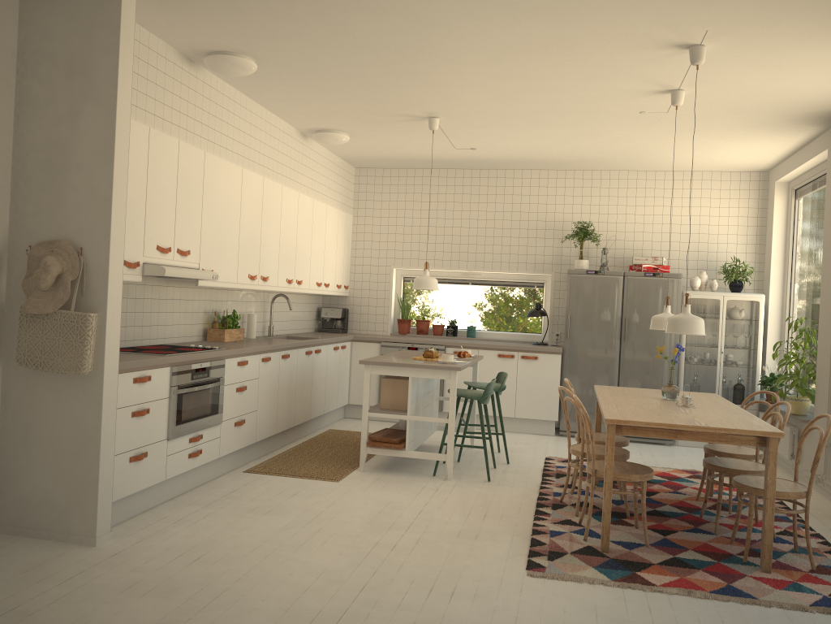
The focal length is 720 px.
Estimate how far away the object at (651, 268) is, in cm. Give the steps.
Edges: (629, 267), (669, 269)
Actual span ≈ 42.4 cm
Span in pixels = √((669 − 629)² + (269 − 267)²) = 40 px
Distance from the camera = focal length × actual span / span in pixels = 720 × 42.4 / 40 = 763.2 cm
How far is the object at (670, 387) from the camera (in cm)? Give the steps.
Edges: (676, 343), (672, 400)
Actual span ≈ 38.2 cm
Span in pixels = √((676 − 672)² + (400 − 343)²) = 57 px
Distance from the camera = focal length × actual span / span in pixels = 720 × 38.2 / 57 = 482.5 cm
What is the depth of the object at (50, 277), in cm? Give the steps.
Edges: (60, 240), (40, 314)
Actual span ≈ 39.2 cm
Span in pixels = √((60 − 40)² + (314 − 240)²) = 77 px
Distance from the camera = focal length × actual span / span in pixels = 720 × 39.2 / 77 = 366.5 cm
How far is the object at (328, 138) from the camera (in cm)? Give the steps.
Edges: (311, 136), (349, 139)
Actual span ≈ 36.1 cm
Span in pixels = √((349 − 311)² + (139 − 136)²) = 38 px
Distance from the camera = focal length × actual span / span in pixels = 720 × 36.1 / 38 = 684.0 cm
